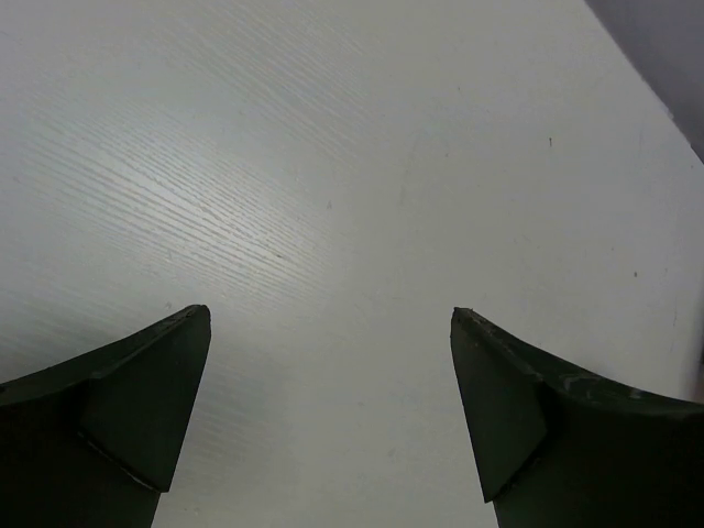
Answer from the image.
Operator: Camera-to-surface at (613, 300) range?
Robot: 47.7 centimeters
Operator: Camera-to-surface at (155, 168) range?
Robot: 24.7 centimeters
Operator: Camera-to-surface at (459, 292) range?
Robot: 36.1 centimeters
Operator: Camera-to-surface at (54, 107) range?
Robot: 22.3 centimeters
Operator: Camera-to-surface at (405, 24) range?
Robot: 33.7 centimeters
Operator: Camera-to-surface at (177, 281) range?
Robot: 25.3 centimeters
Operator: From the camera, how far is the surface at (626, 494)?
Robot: 6.0 centimeters
